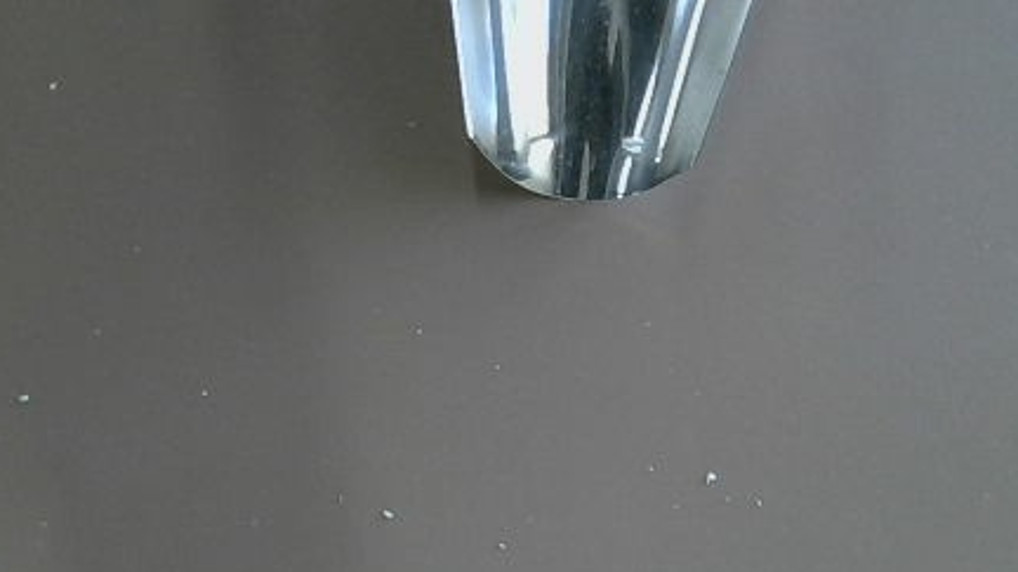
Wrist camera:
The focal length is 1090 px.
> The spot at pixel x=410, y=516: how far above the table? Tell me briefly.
Its height is 0 cm.
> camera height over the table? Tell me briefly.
It's 34 cm up.
